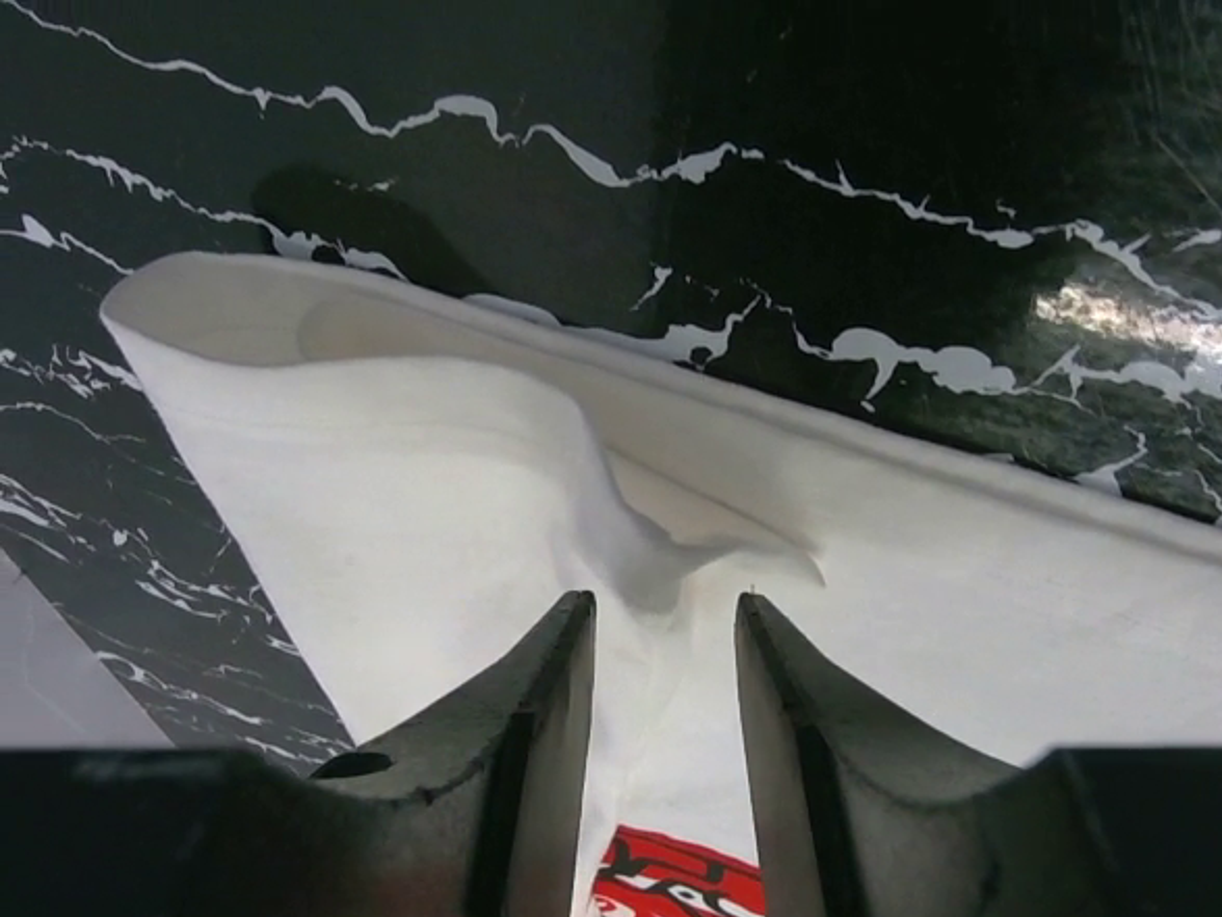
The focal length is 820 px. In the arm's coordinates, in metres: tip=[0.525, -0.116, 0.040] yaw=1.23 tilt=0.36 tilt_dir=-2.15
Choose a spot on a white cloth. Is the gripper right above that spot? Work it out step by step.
White cloth: at (422, 462)
Spot straight below the gripper: (693, 548)
Offset right in the picture ≈ -0.060 m
Offset up in the picture ≈ 0.006 m
Picture right, in the arm's axes = (cos(yaw), sin(yaw)) = (cos(1.23), sin(1.23)) = (0.334, 0.942)
Picture up, in the arm's axes = (-sin(yaw), cos(yaw)) = (-0.942, 0.334)
Move = offset right × picture right + offset up × picture up = -0.060 × (0.334, 0.942) + 0.006 × (-0.942, 0.334) = (-0.026, -0.055) m
New position = tip + move = (0.525, -0.116) + (-0.026, -0.055) = (0.499, -0.171) m
Distance to move = √((-0.026)² + (-0.055)²) = 0.061 m
Lined up (within 0.02 m)? 0.061 ≥ 0.02, so no
